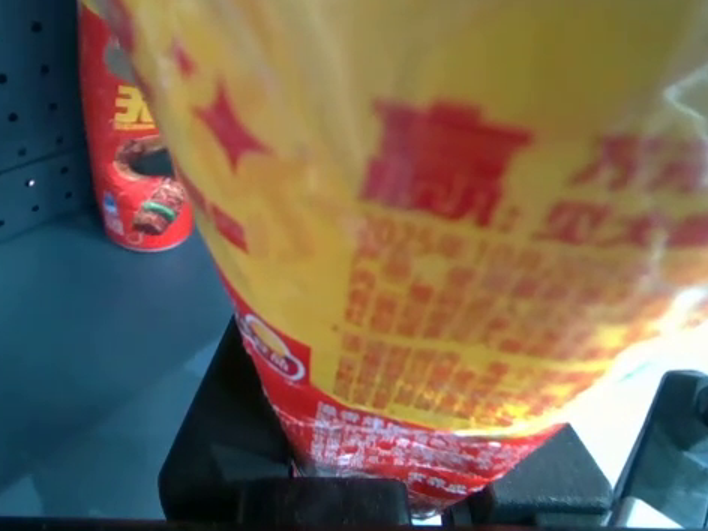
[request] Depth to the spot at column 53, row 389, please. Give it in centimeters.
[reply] Approximately 26.7cm
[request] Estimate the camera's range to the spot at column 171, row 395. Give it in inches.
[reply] Approximately 11.3in
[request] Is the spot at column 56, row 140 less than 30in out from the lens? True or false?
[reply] True
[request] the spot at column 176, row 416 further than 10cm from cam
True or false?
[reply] True
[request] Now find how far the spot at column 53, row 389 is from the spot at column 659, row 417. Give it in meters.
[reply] Approximately 0.500m
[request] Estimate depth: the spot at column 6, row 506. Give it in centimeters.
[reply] Approximately 22.3cm
